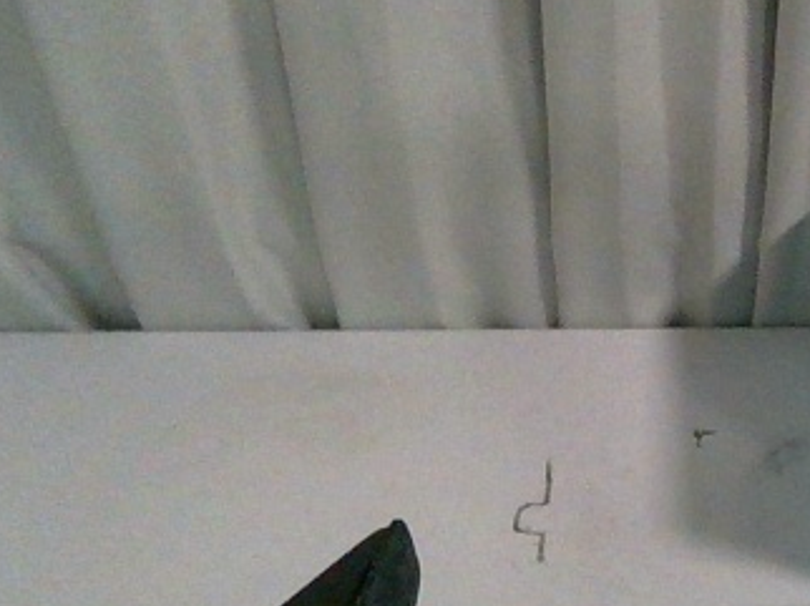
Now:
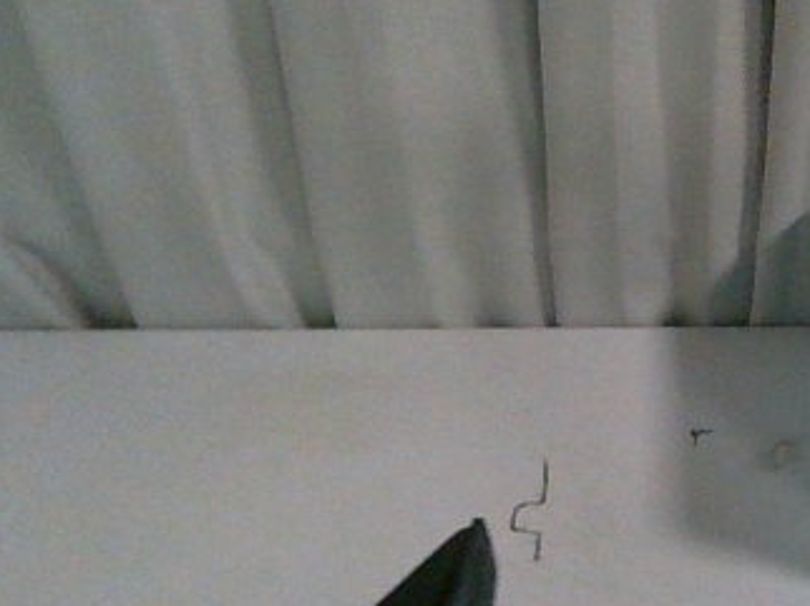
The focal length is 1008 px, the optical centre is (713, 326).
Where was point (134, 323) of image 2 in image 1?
[138, 324]
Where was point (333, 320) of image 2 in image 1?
[337, 321]
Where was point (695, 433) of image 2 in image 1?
[699, 434]
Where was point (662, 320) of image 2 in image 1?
[666, 321]
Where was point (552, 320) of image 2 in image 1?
[555, 321]
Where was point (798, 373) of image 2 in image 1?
[801, 374]
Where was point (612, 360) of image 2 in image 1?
[615, 361]
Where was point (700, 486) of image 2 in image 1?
[703, 487]
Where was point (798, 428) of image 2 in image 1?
[801, 429]
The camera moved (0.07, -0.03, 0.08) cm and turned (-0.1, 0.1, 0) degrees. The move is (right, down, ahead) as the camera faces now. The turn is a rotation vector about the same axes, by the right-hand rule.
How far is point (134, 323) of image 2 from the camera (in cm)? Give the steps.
In image 1: (138, 324)
Lens distortion: small
Corrected for the turn = (138, 324) rotated by (0.1, -0.1, 0) degrees = (136, 322)
Shift in x = 136 − 134 = 2 px, too small to triangulate
Estimated depth ≈ 61.7 cm
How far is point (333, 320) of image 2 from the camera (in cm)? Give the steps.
In image 1: (337, 321)
Lens distortion: small
Corrected for the turn = (337, 321) rotated by (0.1, -0.1, 0) degrees = (335, 319)
Shift in x = 335 − 333 = 2 px, too small to triangulate
Estimated depth ≈ 63.1 cm
